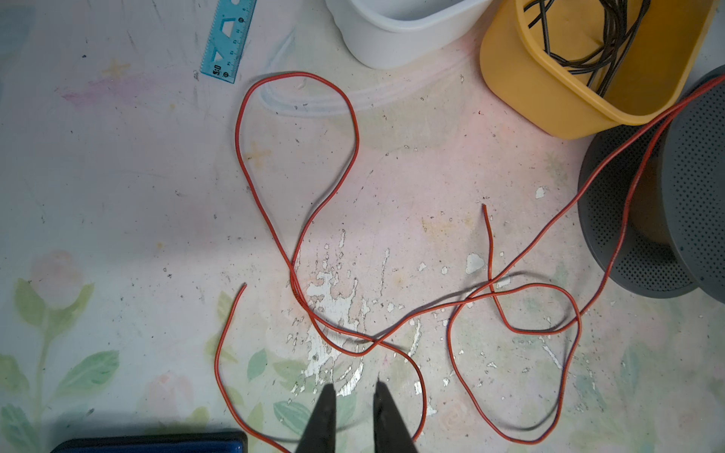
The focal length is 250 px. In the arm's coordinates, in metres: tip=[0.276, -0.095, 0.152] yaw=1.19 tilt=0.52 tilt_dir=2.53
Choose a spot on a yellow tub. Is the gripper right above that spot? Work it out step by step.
Yellow tub: at (549, 95)
Where the gripper would land: (329, 311)
Error right in the picture ≈ 0.187 m
Error up in the picture ≈ 0.177 m
Picture right, in the arm's axes = (cos(yaw), sin(yaw)) = (cos(1.19), sin(1.19)) = (0.372, 0.928)
Picture up, in the arm's axes = (-sin(yaw), cos(yaw)) = (-0.928, 0.372)
Move = error right × picture right + error up × picture up = 0.187 × (0.372, 0.928) + 0.177 × (-0.928, 0.372) = (-0.095, 0.239) m
Goal = tip + move = (0.276, -0.095) + (-0.095, 0.239) = (0.181, 0.144) m
Distance to move = √((-0.095)² + 0.239²) = 0.257 m
Lined up (within 0.02 m)? 0.257 ≥ 0.02, so no
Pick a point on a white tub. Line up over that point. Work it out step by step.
White tub: at (391, 30)
Where the gripper would land: (329, 311)
Error right in the picture ≈ 0.045 m
Error up in the picture ≈ 0.211 m
Picture right, in the arm's axes = (cos(yaw), sin(yaw)) = (cos(1.19), sin(1.19)) = (0.372, 0.928)
Picture up, in the arm's axes = (-sin(yaw), cos(yaw)) = (-0.928, 0.372)
Move = error right × picture right + error up × picture up = 0.045 × (0.372, 0.928) + 0.211 × (-0.928, 0.372) = (-0.179, 0.120) m
Goal = tip + move = (0.276, -0.095) + (-0.179, 0.120) = (0.097, 0.025) m
Distance to move = √((-0.179)² + 0.120²) = 0.216 m
Lined up already (within 0.02 m)? 0.216 ≥ 0.02, so no
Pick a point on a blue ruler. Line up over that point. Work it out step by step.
Blue ruler: at (232, 17)
Where the gripper would land: (329, 311)
Error right in the picture ≈ -0.088 m
Error up in the picture ≈ 0.255 m
Picture right, in the arm's axes = (cos(yaw), sin(yaw)) = (cos(1.19), sin(1.19)) = (0.372, 0.928)
Picture up, in the arm's axes = (-sin(yaw), cos(yaw)) = (-0.928, 0.372)
Move = error right × picture right + error up × picture up = -0.088 × (0.372, 0.928) + 0.255 × (-0.928, 0.372) = (-0.269, 0.013) m
Goal = tip + move = (0.276, -0.095) + (-0.269, 0.013) = (0.007, -0.082) m
Distance to move = √((-0.269)² + 0.013²) = 0.269 m
Lined up already (within 0.02 m)? 0.269 ≥ 0.02, so no
